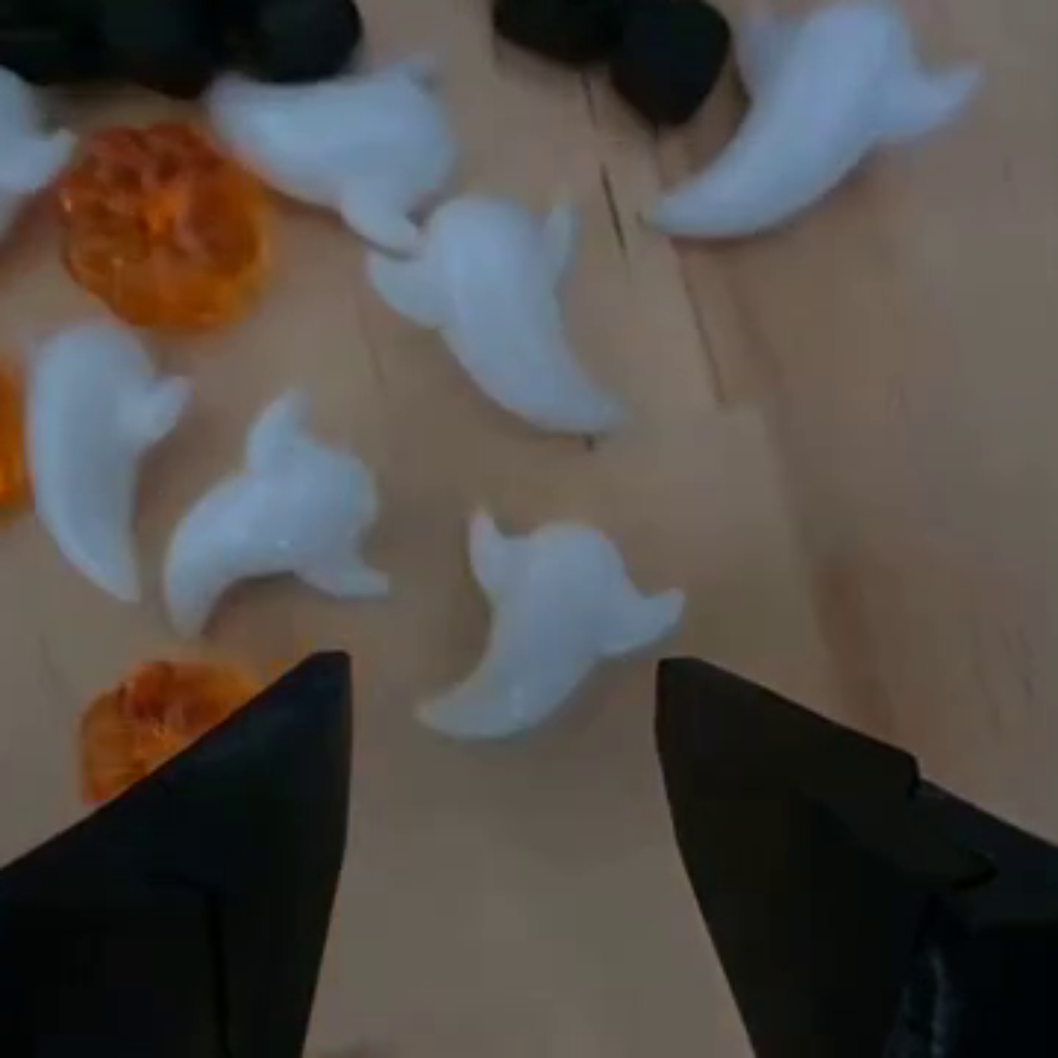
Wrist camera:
Prompt: To widen the gap between the white ghost trinket at <574, 618> and the orange trinket at <151, 718> by moving only the orange trinket at <151, 718>, should it be shoved right or left in the image?
[A] right [B] left
Response: B

Prompt: Camera's view: is leftward or rightward the way to push the white ghost trinket at <574, 618> so it ends up touching the orange trinket at <151, 718>?
[A] rightward [B] leftward
Response: B

Prompt: If the picture were flipped upside down, would the white ghost trinket at <574, 618> be below the orange faceted pumpkin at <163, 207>?
[A] no [B] yes
Response: A

